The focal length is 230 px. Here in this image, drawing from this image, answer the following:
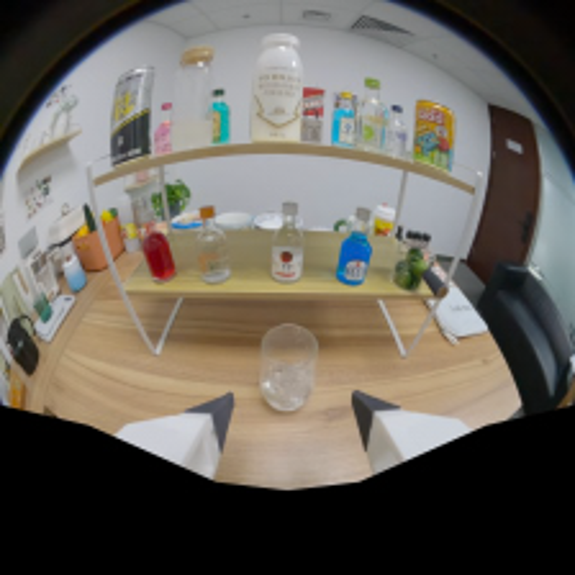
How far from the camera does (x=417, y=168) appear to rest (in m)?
0.176

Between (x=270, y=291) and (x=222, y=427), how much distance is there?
18.5cm

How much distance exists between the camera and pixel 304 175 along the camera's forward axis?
182.0 cm

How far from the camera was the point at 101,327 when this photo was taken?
1.285 ft

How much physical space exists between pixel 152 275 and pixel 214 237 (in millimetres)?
112

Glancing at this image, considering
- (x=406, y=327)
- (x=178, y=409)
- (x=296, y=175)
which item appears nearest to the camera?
(x=178, y=409)

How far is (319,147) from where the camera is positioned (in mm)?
171

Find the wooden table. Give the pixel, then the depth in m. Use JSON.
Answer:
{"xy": [129, 365], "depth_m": 0.329}

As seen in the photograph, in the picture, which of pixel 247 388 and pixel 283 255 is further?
pixel 247 388

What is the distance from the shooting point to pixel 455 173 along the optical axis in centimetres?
165.2

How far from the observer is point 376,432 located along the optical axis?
0.083 meters

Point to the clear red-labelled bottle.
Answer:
[288, 247]

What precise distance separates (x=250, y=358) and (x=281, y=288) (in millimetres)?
167

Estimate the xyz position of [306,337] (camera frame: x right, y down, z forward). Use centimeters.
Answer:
(2.2, 5.6, 25.5)

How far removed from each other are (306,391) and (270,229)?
0.988 feet

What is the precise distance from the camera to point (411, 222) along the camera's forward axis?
208.1 cm

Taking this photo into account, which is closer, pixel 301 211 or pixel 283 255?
pixel 283 255

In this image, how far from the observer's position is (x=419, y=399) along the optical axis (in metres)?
0.303

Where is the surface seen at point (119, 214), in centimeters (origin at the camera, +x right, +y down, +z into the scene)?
(-58.8, -26.2, 58.4)
